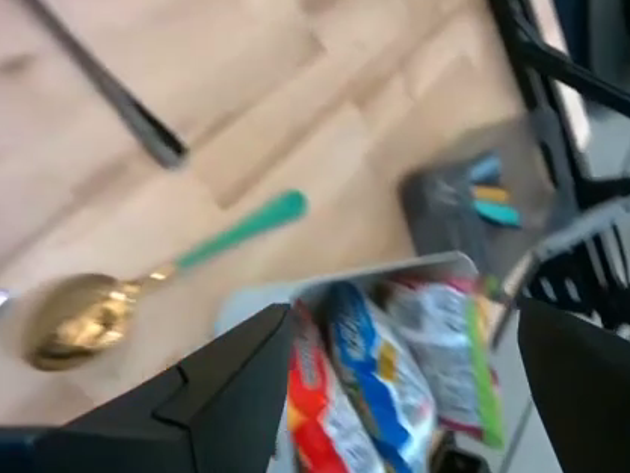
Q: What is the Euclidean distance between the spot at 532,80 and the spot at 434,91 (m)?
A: 0.190 m.
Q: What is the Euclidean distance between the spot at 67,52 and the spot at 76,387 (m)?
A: 0.177 m.
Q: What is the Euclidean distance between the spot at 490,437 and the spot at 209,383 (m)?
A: 0.290 m.
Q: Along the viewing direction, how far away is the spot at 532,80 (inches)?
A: 23.1 in.
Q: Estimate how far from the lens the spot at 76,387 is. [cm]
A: 27.0 cm.
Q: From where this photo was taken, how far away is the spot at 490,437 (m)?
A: 0.306 m.
